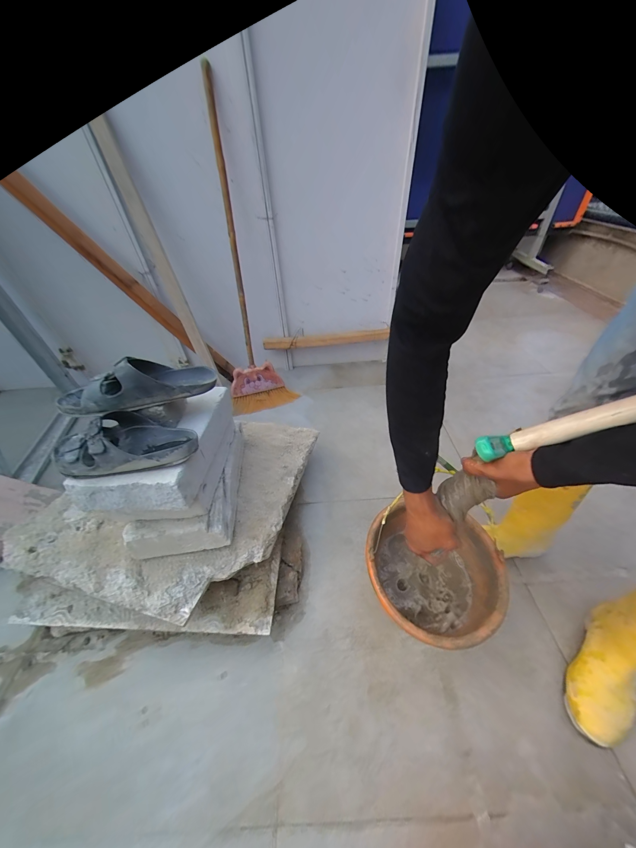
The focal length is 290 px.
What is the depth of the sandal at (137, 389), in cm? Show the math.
Opposite edges: (57, 399), (216, 383)
True span ≈ 29.1 cm
Apparent span = √((216 - 57)² + (399 - 383)²) = 160 px
Depth = focal length · true span / apparent span = 290 · 29.1 / 160 = 52.7 cm
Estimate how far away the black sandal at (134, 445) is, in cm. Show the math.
Opposite edges: (53, 454), (197, 434)
True span ≈ 24.8 cm
Apparent span = √((197 - 53)² + (454 - 434)²) = 145 px
Depth = focal length · true span / apparent span = 290 · 24.8 / 145 = 49.6 cm
